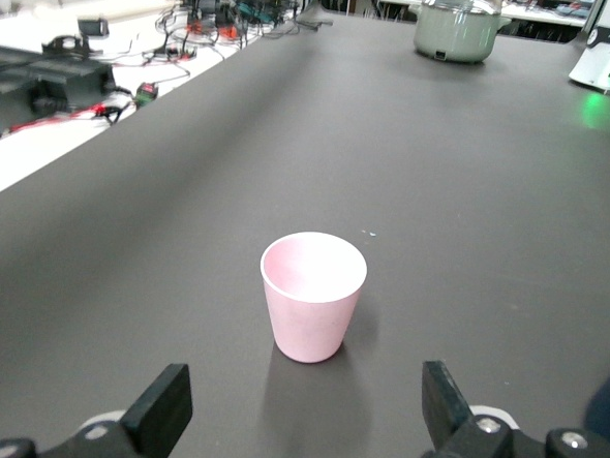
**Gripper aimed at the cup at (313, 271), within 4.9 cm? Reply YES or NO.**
YES

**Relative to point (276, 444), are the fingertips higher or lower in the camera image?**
Higher

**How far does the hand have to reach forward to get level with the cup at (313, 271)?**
About 16.7 cm

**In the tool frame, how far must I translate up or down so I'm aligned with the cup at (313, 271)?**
Up by 2.1 cm

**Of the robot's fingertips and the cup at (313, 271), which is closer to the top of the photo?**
The cup at (313, 271)

